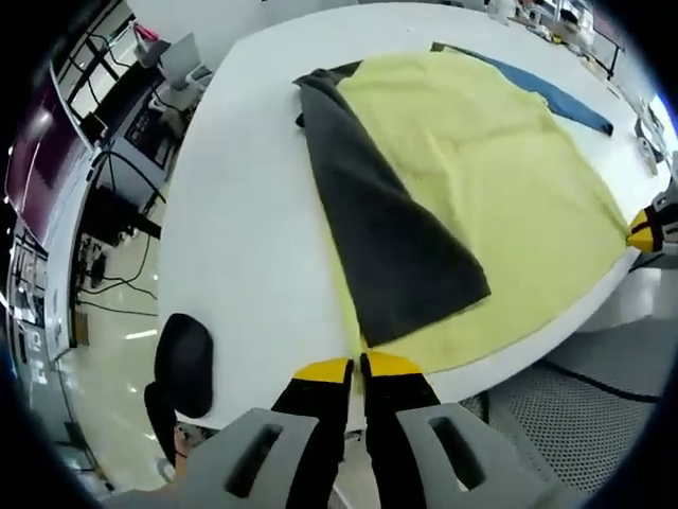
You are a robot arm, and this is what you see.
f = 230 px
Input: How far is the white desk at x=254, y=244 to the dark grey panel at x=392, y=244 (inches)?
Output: Close to 4.5 inches.
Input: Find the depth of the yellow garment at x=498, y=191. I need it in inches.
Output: That's 6.0 inches.
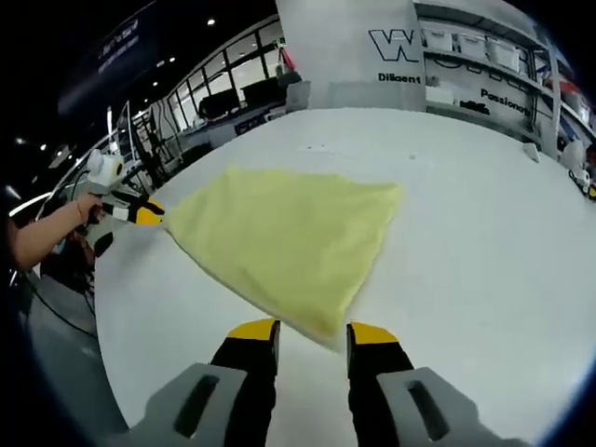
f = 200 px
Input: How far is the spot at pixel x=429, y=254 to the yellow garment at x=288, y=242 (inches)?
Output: Close to 5.7 inches.
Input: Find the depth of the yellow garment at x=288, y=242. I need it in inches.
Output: That's 8.1 inches.
